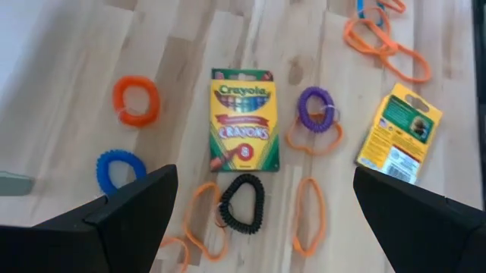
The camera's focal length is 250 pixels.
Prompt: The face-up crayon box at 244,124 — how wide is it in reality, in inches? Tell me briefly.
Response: Best guess: 2.9 inches.

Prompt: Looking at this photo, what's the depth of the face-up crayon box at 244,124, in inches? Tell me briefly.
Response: Approximately 10.3 inches.

